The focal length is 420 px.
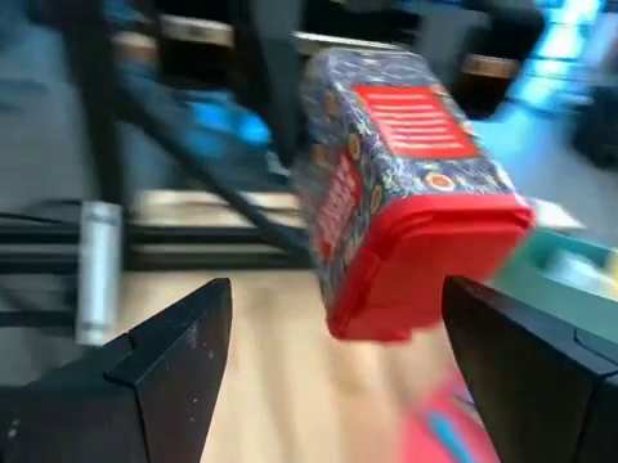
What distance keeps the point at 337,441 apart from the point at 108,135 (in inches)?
14.71

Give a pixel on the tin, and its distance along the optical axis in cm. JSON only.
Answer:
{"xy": [398, 193], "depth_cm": 9.6}

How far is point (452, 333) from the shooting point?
0.101 meters

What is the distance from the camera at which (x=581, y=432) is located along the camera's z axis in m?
0.062

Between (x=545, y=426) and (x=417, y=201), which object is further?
(x=417, y=201)

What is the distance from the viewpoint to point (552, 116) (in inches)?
144.71

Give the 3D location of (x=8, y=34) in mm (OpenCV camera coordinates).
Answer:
(-2062, -1356, 2861)

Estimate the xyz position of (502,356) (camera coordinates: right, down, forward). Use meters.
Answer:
(0.037, 0.024, 0.080)

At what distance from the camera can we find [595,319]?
1.379 feet

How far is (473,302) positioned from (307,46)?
14.5 cm

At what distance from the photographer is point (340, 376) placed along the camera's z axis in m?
0.453

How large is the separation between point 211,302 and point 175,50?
0.476 feet

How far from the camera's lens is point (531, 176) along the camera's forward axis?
297.3 cm

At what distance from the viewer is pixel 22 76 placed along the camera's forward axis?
294.8 cm

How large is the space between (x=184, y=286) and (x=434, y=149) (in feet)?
1.536

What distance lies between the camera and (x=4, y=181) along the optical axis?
6.645 ft

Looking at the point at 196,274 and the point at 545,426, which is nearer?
the point at 545,426

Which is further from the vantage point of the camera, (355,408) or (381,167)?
(355,408)
